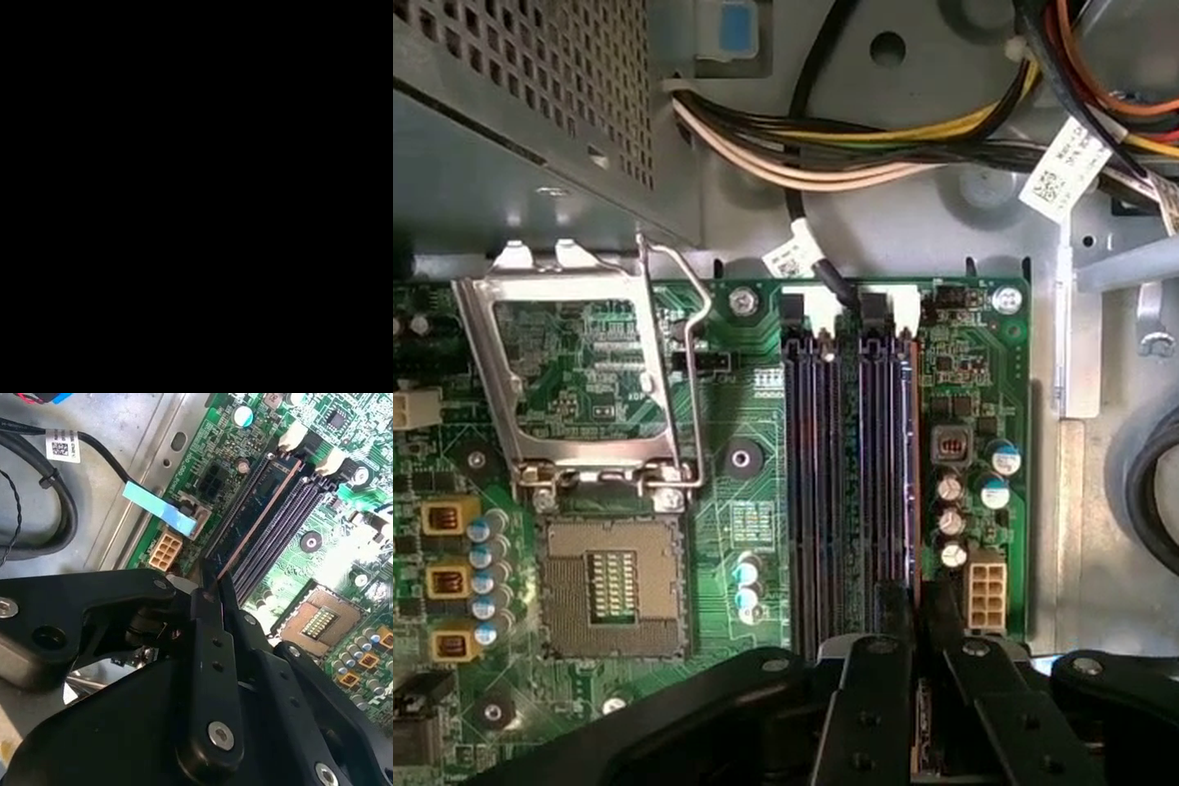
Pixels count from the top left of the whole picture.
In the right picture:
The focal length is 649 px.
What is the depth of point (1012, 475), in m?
0.182
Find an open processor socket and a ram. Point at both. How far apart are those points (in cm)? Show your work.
Open processor socket: at (610, 582), depth ~ 18.3 cm
Ram: at (905, 494), depth ~ 16.8 cm
Offset across the image ~ 8.8 cm
Depth offset = 18.3 - 16.8 = 1.5 cm
Straight-line distance = sqrt(offset across the image**2 + depth offset**2) = sqrt(8.8**2 + 1.5**2) = 8.9 cm
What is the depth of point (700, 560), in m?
0.183
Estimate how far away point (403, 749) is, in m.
0.185
